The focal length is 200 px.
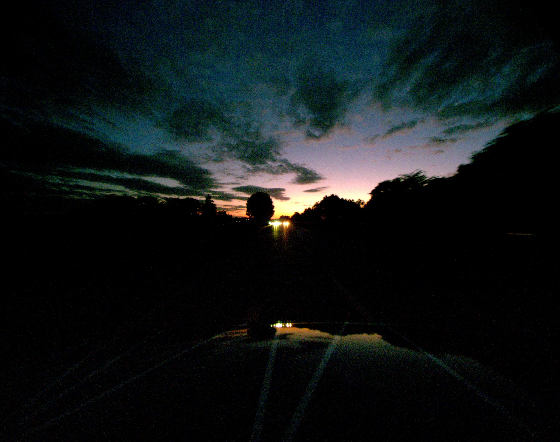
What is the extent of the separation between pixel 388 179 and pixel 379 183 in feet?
16.1

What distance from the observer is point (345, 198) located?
63848 millimetres

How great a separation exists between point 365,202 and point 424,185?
49611mm

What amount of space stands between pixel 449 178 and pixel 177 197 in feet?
248

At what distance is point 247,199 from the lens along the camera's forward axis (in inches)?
2665

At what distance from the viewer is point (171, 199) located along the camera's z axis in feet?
224

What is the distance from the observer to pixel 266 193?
70791 millimetres

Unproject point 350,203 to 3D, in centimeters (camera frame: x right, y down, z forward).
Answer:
(2046, -586, 5838)

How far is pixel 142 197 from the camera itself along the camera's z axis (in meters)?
64.6

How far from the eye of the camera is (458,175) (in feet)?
126

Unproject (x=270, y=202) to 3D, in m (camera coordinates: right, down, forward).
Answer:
(-3.71, -7.42, 71.06)

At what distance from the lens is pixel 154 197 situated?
223ft

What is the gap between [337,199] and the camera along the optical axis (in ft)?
240

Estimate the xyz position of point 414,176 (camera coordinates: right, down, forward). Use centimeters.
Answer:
(1995, -692, 2933)

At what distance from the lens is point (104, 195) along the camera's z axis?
61156mm
